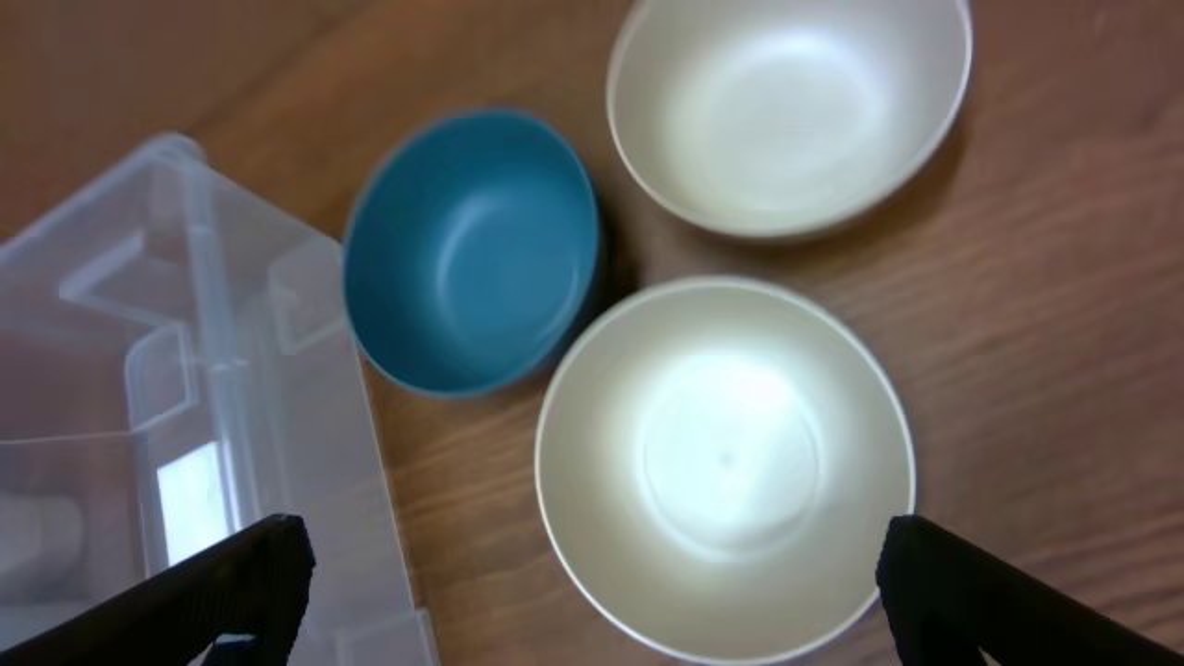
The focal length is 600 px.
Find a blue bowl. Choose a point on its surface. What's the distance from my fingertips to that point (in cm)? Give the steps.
Where the fingertips would meet: at (585, 551), depth ≈ 9.5 cm
Blue bowl: at (474, 228), depth ≈ 40.7 cm
Ahead = object depth - fingertip depth = 40.7 - 9.5 = 31.2 cm
Right of the fingertips ≈ -7.6 cm
Down from the fingertips ≈ -10.4 cm
Distance = √(ahead² + right² + down²) = √(31.2² + (-7.6)² + (-10.4)²) = 33.8 cm
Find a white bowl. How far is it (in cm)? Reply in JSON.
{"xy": [726, 480], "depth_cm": 32.4}
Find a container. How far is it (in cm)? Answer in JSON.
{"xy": [187, 426], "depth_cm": 48.1}
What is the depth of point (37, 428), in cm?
45.8
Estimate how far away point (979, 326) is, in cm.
29.2
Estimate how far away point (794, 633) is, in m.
0.25
